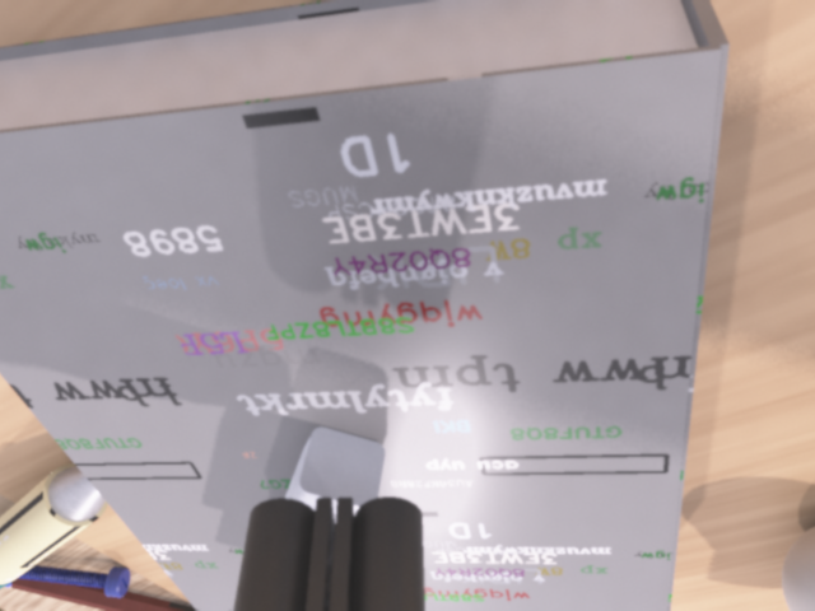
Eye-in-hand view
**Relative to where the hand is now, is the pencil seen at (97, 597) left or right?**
left

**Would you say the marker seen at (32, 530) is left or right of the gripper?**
left

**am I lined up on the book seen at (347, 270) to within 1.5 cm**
no

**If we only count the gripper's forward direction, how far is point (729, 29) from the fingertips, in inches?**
~1.7 in

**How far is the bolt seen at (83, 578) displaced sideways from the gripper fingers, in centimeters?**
left 10.0 cm

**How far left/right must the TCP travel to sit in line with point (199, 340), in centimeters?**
left 2.3 cm

